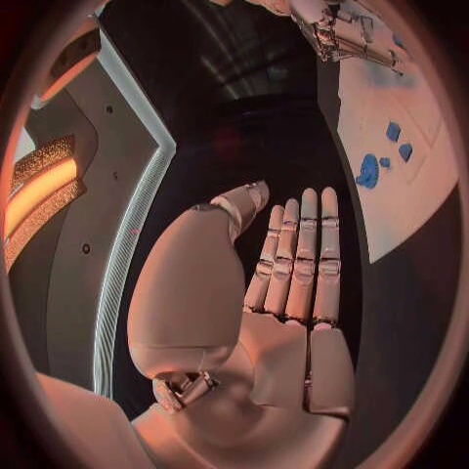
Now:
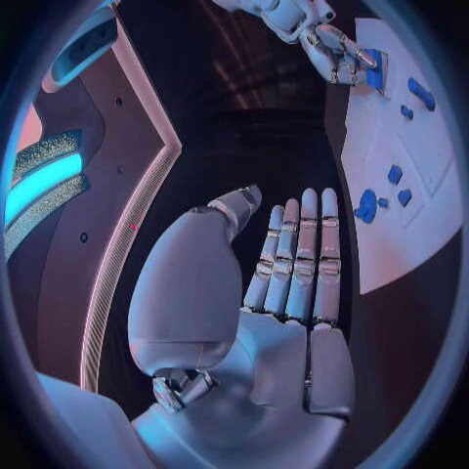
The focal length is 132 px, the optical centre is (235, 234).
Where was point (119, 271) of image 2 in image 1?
[123, 277]
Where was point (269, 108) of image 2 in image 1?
[260, 96]
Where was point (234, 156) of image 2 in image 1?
[230, 147]
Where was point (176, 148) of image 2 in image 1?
[170, 147]
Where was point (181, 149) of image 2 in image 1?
[175, 148]
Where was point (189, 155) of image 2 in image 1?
[183, 154]
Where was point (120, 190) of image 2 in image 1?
[118, 196]
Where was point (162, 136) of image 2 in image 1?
[156, 137]
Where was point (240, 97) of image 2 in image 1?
[230, 88]
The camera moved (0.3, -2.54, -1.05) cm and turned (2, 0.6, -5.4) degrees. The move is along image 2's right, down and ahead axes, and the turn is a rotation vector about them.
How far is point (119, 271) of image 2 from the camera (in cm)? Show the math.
In image 1: (123, 277)
Lens distortion: too large to triangulate
Estimated depth ~ 118.7 cm
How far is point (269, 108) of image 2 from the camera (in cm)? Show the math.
In image 1: (260, 96)
Lens distortion: too large to triangulate
Estimated depth ~ 105.8 cm
